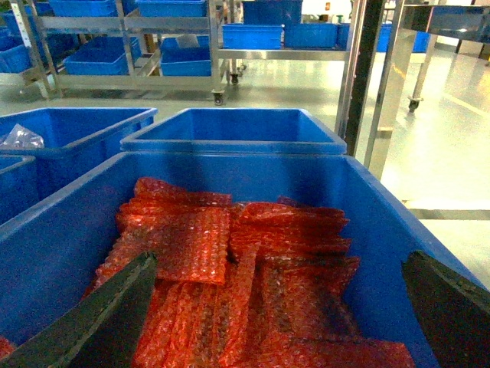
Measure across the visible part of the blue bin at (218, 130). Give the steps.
Actual size ~ 35.1 cm
Edge pixels: (142, 129), (332, 132)
Size in the image = sqrt((332 - 142)**2 + (132 - 129)**2) = 190 px
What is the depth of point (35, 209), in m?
0.28
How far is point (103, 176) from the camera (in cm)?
38.1
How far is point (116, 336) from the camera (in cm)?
7.6
